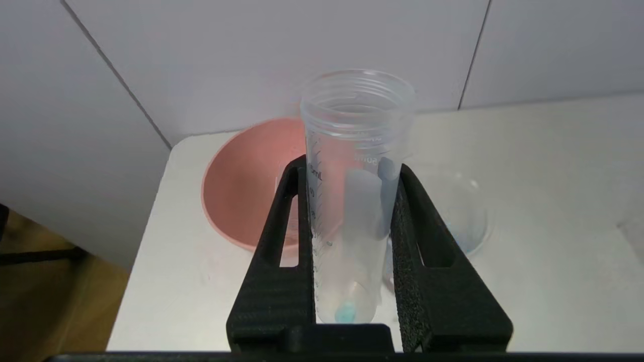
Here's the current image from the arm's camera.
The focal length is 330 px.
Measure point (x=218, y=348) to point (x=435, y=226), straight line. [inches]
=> 11.0 in
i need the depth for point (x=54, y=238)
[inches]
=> 49.9 in
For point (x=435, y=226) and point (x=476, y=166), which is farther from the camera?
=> point (x=476, y=166)
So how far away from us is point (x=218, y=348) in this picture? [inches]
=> 11.6 in
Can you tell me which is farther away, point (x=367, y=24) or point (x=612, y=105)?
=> point (x=612, y=105)
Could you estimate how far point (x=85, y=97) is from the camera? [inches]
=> 15.0 in
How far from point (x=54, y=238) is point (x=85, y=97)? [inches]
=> 48.0 in
